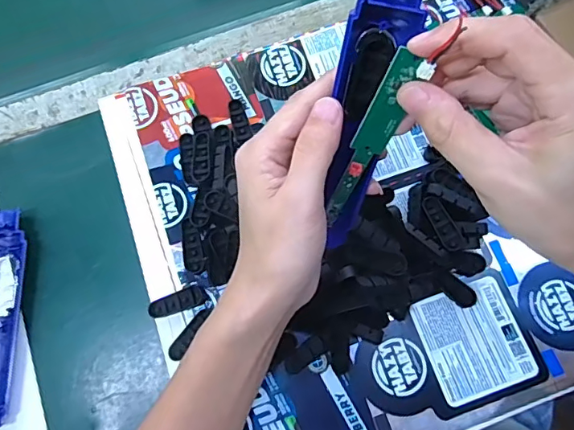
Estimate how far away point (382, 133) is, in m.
0.273
